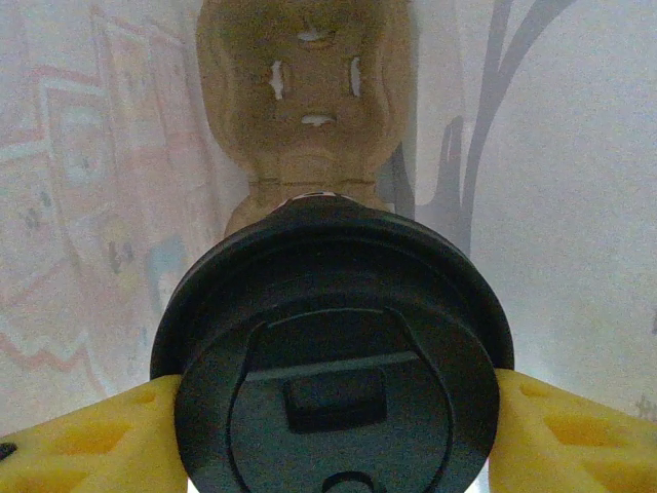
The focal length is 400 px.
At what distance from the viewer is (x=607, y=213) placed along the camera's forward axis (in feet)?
0.841

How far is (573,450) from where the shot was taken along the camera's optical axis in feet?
0.202

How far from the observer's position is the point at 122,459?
6.3 centimetres

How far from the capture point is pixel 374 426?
81mm

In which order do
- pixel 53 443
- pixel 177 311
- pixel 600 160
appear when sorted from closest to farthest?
pixel 53 443 < pixel 177 311 < pixel 600 160

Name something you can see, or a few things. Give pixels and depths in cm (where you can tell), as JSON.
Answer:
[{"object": "takeout coffee", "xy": [334, 359], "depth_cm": 7.6}, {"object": "brown pulp tray", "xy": [303, 92]}]

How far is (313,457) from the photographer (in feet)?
0.268

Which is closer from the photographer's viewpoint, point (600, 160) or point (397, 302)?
point (397, 302)

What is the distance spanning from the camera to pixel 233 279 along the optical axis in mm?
88

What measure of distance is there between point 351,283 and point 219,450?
1.70 inches

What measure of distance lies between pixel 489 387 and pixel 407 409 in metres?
0.018

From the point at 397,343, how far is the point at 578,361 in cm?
23.8

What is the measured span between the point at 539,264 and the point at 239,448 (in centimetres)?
24.7

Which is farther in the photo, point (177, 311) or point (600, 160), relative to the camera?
point (600, 160)

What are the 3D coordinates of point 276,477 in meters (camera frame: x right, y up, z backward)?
(-0.011, -0.048, -0.082)

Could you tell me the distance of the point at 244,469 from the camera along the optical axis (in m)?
0.081

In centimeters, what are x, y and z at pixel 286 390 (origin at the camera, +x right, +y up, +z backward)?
(-0.8, -2.8, -7.8)

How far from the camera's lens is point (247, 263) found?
0.087m
